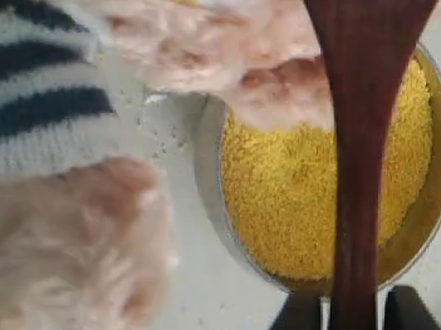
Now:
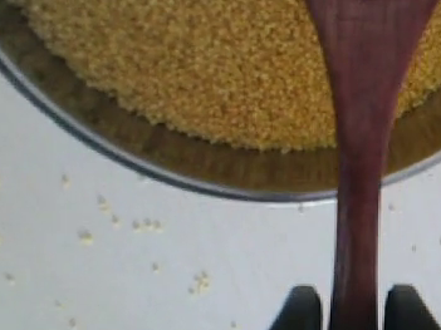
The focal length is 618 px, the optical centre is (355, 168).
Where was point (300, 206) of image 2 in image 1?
hidden
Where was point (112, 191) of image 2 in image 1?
[212, 314]
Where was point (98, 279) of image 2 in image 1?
out of view
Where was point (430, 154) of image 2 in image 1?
[396, 270]
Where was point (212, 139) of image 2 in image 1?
[293, 275]
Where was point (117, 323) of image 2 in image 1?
out of view
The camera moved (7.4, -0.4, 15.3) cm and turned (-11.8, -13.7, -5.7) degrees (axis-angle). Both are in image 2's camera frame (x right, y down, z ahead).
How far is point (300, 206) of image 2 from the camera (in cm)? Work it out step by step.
Same point in image 1: hidden, so can't triangulate
Depth by eye: about 21.1 cm
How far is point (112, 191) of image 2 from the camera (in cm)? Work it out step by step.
Same point in image 1: (212, 314)
Lens distortion: small
Corrected for the turn = (212, 314) rotated by (11.8, 13.7, 5.7) degrees = (357, 175)
Shift in x = 357 - 112 = 245 px
Pixels from centre = 357 - 355 = 2 px
Depth = (focal length * move right - pixels from centre * move ahead) / shift = (618 * 7.4 - 2 * 15.3) / 245 = (4573.2 - 30.6) / 245 = 4542.6 / 245 = 18.5 cm
